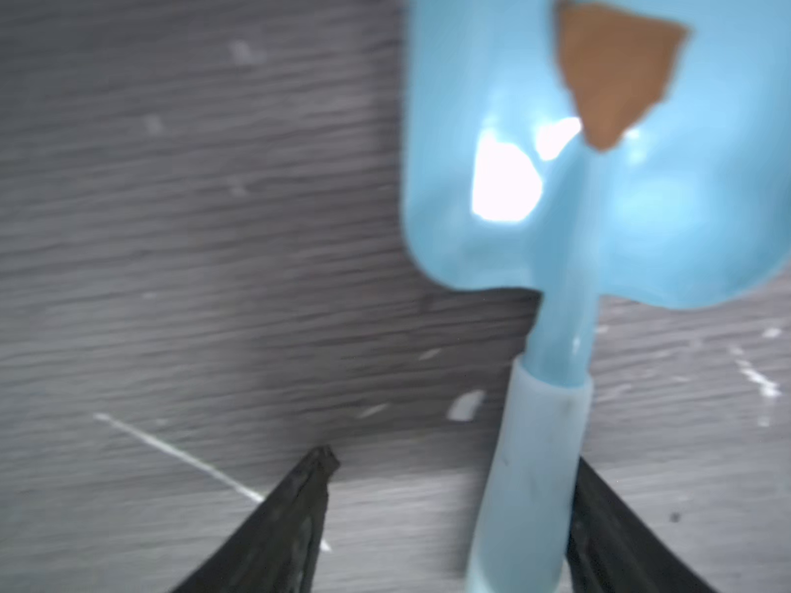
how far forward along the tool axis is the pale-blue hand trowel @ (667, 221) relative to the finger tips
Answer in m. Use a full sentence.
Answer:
The remaining forward travel before the fingers are even with the pale-blue hand trowel @ (667, 221) is 0.006 m.
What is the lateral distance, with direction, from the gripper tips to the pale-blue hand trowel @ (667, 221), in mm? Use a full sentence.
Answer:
The lateral shift required before the jaws line up with the pale-blue hand trowel @ (667, 221) is 49 mm right.
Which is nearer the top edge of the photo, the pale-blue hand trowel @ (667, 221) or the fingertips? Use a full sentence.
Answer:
The pale-blue hand trowel @ (667, 221) is nearer the top of the photo than the fingertips.
